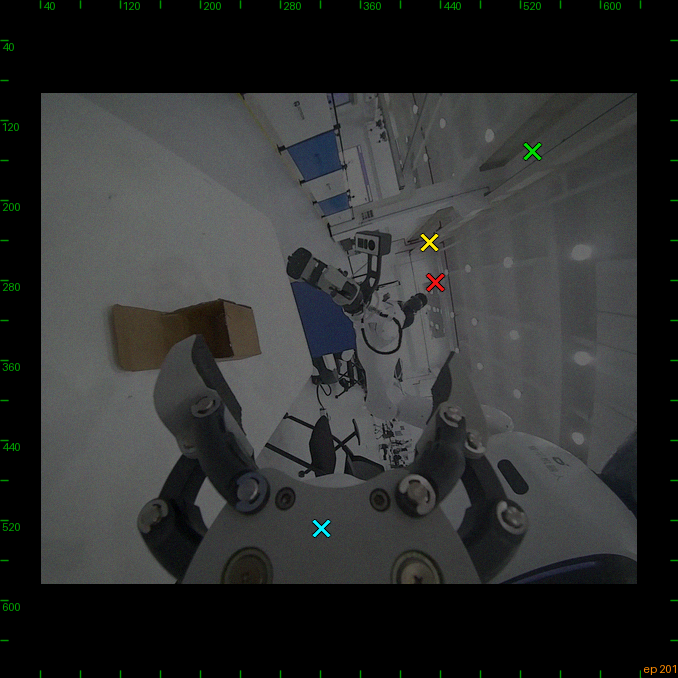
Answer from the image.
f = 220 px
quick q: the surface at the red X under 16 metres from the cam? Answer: yes
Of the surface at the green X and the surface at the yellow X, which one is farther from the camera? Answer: surface at the yellow X
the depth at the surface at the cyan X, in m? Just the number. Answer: 0.05
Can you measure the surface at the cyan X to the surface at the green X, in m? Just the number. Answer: 5.47
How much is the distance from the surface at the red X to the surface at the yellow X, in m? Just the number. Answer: 1.18
